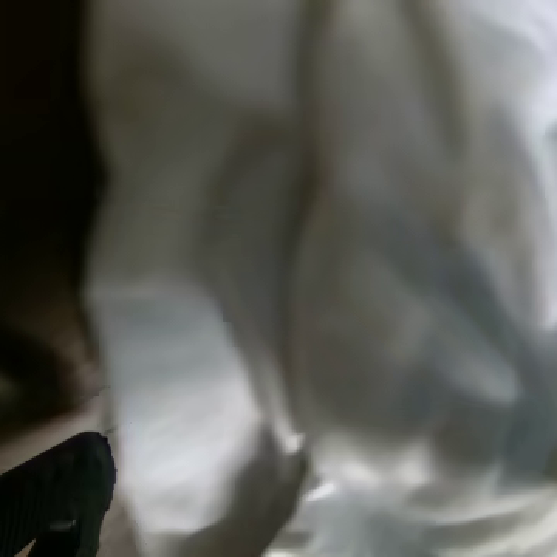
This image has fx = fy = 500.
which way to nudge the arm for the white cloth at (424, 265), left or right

The white cloth at (424, 265)? right.

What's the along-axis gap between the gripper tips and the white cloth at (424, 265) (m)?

The white cloth at (424, 265): 0.055 m.

